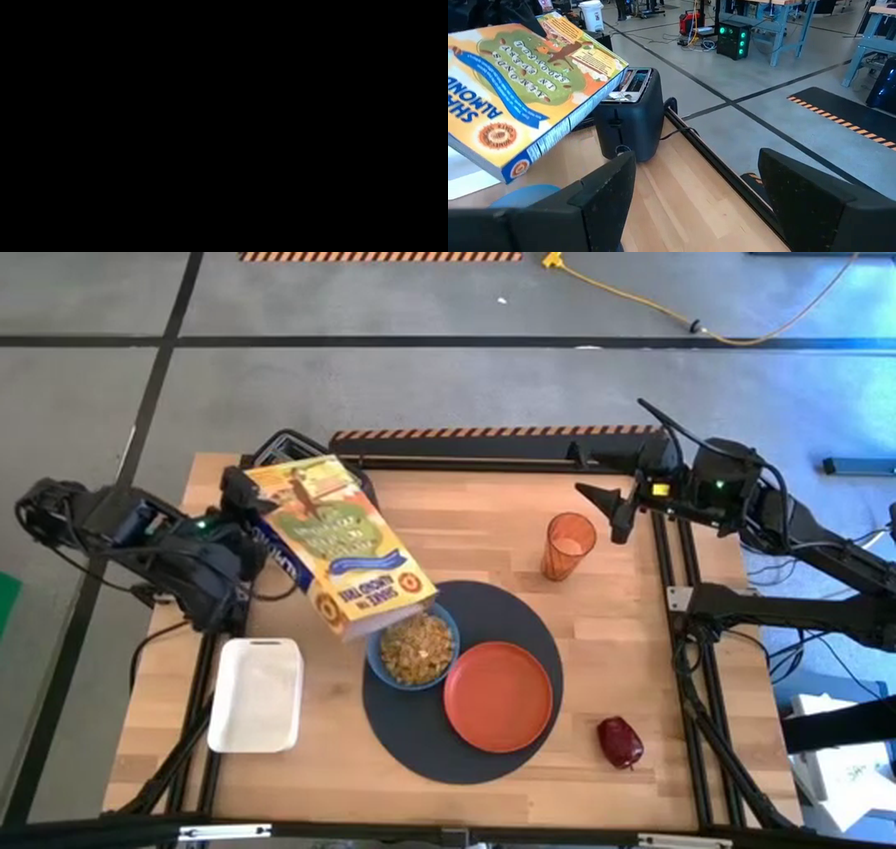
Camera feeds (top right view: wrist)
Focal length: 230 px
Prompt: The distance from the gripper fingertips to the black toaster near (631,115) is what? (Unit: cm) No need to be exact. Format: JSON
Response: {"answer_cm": 42}

